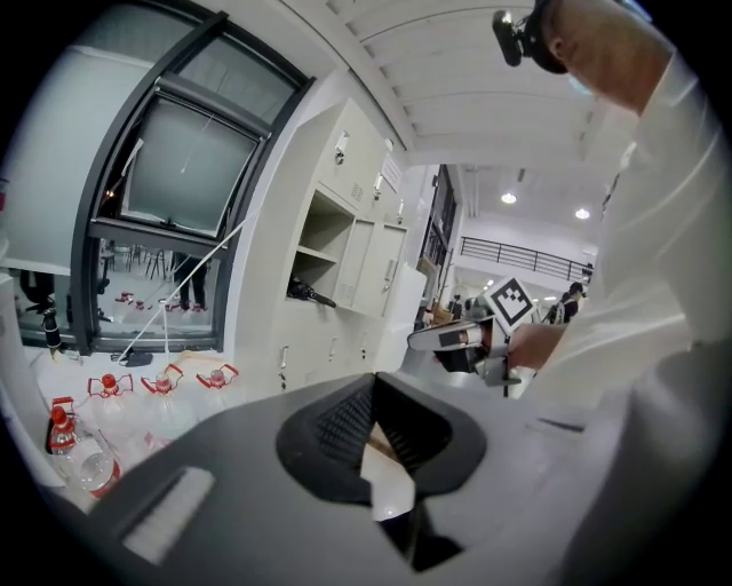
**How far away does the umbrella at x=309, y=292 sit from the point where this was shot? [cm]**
68.2

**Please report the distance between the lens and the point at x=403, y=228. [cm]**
72.0

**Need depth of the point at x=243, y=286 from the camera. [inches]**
29.2

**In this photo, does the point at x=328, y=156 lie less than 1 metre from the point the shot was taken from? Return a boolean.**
True

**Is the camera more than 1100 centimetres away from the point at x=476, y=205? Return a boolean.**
False

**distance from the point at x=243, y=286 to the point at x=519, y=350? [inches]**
39.4

